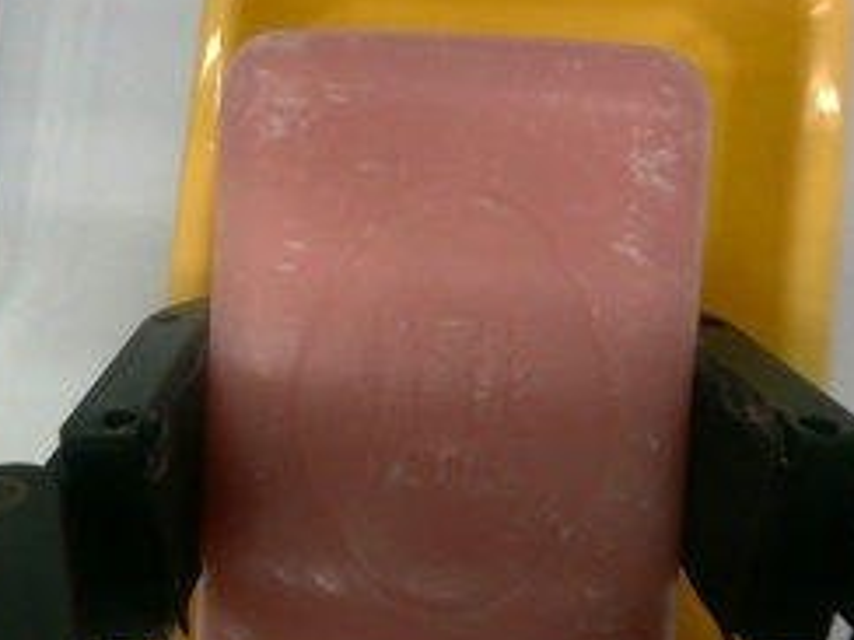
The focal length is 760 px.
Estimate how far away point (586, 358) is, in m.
0.069
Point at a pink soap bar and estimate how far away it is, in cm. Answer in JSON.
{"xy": [460, 239], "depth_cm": 6.9}
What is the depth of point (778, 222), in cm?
10.4
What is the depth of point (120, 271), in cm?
15.5
